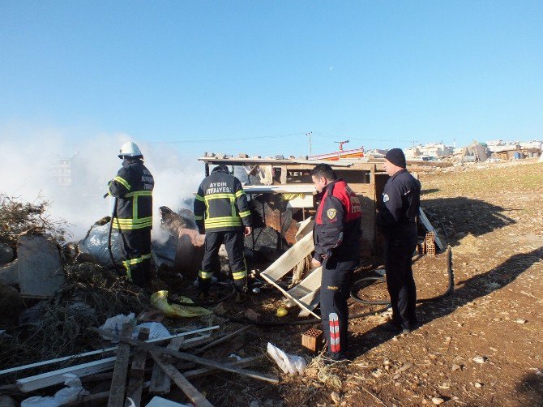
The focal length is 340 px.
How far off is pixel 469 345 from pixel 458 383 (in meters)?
0.70

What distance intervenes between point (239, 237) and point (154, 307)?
1442 mm

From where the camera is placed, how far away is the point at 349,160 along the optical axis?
7.45 meters

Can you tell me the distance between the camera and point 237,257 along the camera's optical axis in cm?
484

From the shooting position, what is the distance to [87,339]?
11.4ft

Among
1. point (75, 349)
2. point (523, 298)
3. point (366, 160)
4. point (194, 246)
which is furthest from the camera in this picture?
point (366, 160)

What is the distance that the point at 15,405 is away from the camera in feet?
8.31

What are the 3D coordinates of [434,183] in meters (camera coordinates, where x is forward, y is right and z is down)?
(17.52, 8.44, -1.03)

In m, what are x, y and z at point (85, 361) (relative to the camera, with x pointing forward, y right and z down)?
(3.18, -1.74, 1.48)

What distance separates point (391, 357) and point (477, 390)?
748mm

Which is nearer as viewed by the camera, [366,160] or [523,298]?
[523,298]

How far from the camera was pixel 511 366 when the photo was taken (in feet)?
10.1

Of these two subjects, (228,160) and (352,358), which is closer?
(352,358)

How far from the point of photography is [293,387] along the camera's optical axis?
2.88 metres

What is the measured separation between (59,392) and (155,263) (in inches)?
113

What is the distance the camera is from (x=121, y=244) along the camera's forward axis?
4797 mm

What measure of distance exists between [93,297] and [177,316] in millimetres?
994

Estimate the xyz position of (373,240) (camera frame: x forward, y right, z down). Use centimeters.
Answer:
(609, 183, 66)

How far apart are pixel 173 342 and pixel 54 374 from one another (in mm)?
972

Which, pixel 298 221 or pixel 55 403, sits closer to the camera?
pixel 55 403

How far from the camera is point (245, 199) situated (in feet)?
15.9

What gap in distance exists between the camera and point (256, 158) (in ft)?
22.1

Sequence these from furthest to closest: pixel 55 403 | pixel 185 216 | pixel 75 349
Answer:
pixel 185 216 > pixel 75 349 > pixel 55 403
